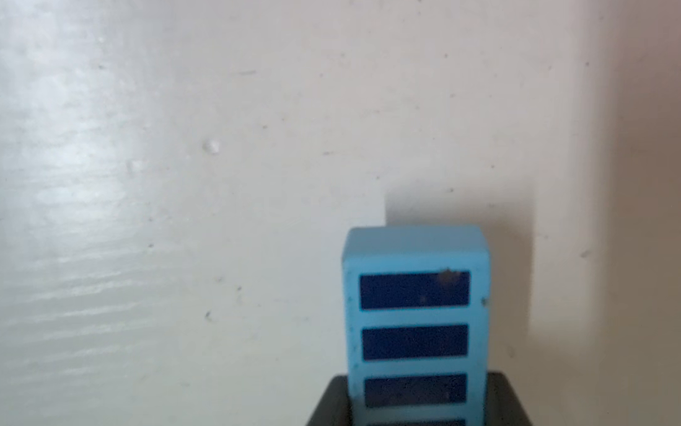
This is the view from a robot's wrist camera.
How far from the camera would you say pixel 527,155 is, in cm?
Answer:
About 10.2 cm
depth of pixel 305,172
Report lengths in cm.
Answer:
About 10.3 cm
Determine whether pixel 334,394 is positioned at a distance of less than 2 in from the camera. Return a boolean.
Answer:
False
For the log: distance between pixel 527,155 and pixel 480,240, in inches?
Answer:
About 1.4 in
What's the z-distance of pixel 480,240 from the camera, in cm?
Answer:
About 8.1 cm
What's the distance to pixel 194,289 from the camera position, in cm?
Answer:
About 11.4 cm
